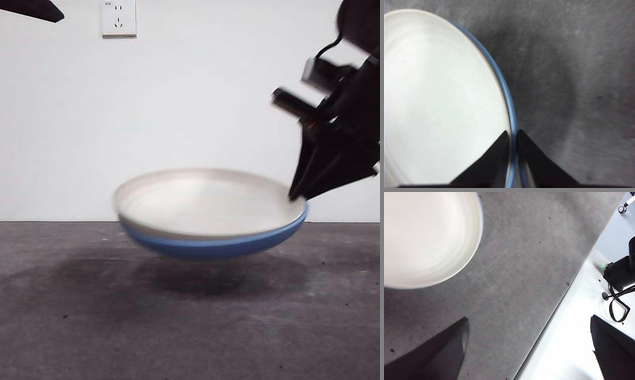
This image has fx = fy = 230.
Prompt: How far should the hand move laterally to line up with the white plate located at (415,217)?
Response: 158 millimeters to the left, more or less.

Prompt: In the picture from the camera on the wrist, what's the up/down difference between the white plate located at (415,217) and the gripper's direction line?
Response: Estimate: 25 millimeters up.

